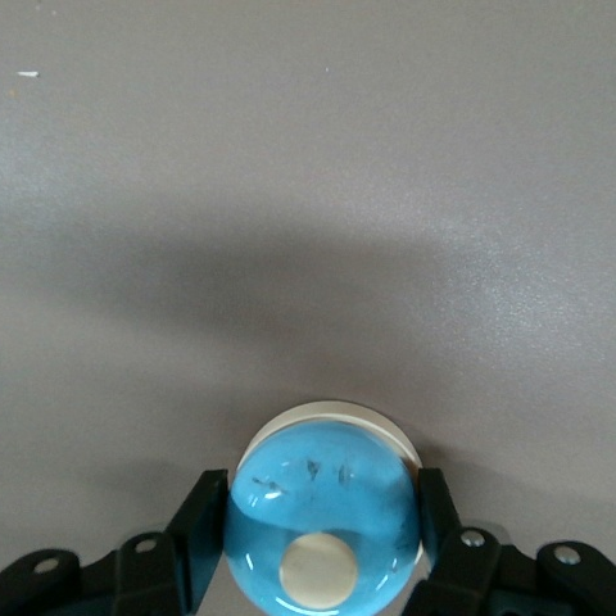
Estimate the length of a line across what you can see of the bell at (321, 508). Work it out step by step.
True span ≈ 5.3 cm
Endpoints: (227, 508), (419, 508)
Span in the image = 419 − 227 = 192 px
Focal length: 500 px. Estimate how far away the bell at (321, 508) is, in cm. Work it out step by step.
Distance from the camera = focal length × true span ÷ span in the image = 500 × 5.3 ÷ 192 = 13.8 cm
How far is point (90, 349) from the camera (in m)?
0.16
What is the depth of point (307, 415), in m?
0.15
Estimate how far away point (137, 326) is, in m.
0.16
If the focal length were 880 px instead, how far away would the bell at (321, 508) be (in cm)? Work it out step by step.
Distance from the camera = focal length × true span ÷ span in the image = 880 × 5.3 ÷ 192 = 24.3 cm
